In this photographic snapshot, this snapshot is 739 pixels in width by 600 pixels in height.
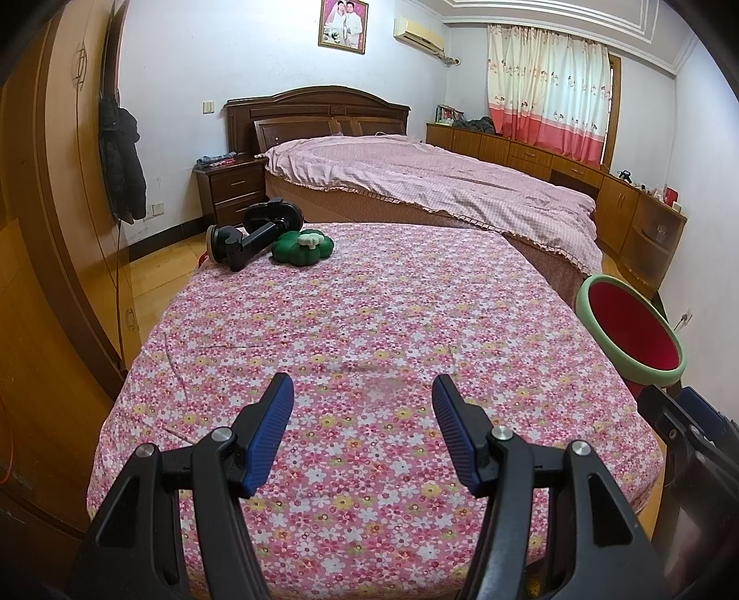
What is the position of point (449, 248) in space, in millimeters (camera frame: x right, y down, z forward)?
(145, -100, 476)

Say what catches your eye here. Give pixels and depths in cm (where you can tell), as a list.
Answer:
- pink checked cover (439, 180)
- black suction-cup holder (251, 236): 39.4 cm
- dark coat (121, 162)
- bin (637, 333)
- wooden wardrobe (51, 231)

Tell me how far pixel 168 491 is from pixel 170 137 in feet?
7.056

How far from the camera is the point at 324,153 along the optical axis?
1.658 metres

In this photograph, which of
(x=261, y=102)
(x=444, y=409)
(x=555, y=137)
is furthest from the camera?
(x=555, y=137)

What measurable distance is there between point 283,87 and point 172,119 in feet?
3.021

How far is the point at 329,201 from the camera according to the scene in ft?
4.489

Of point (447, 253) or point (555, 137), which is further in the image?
point (555, 137)

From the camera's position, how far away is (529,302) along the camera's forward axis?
0.353m

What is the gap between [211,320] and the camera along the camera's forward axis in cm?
29.6

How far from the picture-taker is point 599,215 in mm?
2079

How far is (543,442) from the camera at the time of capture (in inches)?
7.34

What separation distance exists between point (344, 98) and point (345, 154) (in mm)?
994

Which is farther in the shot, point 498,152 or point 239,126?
point 498,152

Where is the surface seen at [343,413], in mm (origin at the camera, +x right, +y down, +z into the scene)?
(-18, 87, 219)

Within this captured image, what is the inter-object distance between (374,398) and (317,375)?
0.182 feet

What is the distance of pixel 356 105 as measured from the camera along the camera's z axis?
2.228m

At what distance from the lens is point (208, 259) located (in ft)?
1.354
